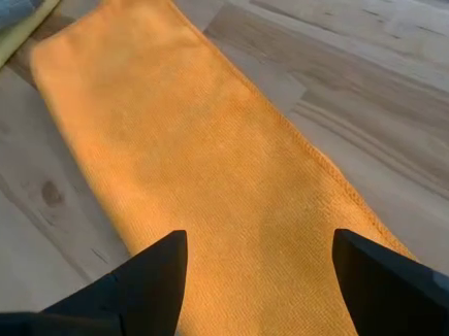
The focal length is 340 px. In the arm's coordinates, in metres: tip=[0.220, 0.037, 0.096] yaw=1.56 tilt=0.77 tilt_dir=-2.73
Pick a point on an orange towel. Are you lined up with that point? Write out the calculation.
Orange towel: pixel (206, 196)
Going straight down, the gripper lands at: (315, 269)
Gap right in the image ~ -0.074 m
Gap up in the image ~ 0.055 m
Image right, in the arm's axes = (cos(yaw), sin(yaw)) = (cos(1.56), sin(1.56)) = (0.011, 1.000)
Image up, in the arm's axes = (-sin(yaw), cos(yaw)) = (-1.000, 0.011)
Move = gap right * image right + gap up * image up = -0.074 * (0.011, 1.000) + 0.055 * (-1.000, 0.011) = (-0.056, -0.073) m
Target = tip + move = (0.220, 0.037) + (-0.056, -0.073) = (0.164, -0.036) m
Length of the move = sqrt((-0.056)**2 + (-0.073)**2) = 0.092 m
Lined up (within 0.02 m)? 0.092 >= 0.02, so no
